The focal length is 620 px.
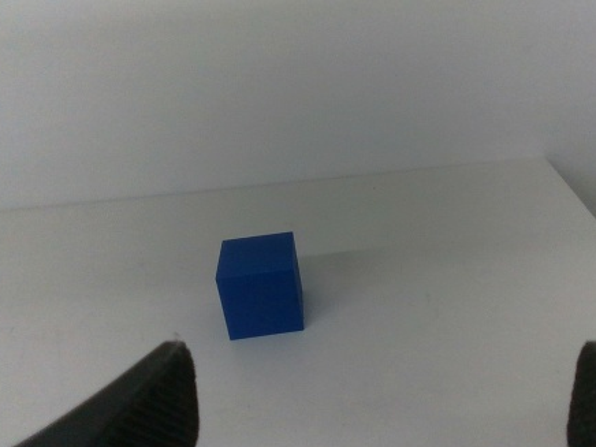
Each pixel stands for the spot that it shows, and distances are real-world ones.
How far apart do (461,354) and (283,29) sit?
0.342 m

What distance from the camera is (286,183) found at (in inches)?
25.42

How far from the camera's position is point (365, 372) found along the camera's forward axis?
374 mm

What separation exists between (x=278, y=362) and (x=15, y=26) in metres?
0.400

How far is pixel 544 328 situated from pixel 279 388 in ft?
0.570

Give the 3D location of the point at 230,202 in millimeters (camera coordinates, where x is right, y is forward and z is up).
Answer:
(-67, 621, 20)

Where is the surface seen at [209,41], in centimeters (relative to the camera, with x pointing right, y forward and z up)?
(-8.0, 57.7, 16.7)

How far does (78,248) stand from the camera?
570 mm

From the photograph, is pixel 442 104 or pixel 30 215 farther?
pixel 30 215

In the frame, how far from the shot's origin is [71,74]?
0.594 m

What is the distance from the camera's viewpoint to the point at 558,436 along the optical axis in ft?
1.020

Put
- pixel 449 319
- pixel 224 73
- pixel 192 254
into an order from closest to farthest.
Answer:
pixel 449 319 → pixel 192 254 → pixel 224 73

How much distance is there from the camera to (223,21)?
568mm

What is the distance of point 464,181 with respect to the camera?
0.604m

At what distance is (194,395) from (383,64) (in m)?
0.508

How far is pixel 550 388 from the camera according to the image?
341 millimetres

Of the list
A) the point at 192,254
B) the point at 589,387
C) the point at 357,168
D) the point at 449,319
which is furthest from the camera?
the point at 357,168

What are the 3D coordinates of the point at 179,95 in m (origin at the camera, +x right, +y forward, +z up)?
(-0.112, 0.600, 0.122)

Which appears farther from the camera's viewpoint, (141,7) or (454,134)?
(454,134)

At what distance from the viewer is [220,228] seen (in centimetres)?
57.1

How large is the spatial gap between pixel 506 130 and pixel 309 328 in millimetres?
322

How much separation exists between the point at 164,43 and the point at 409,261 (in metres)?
0.302

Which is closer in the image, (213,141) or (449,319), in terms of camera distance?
(449,319)
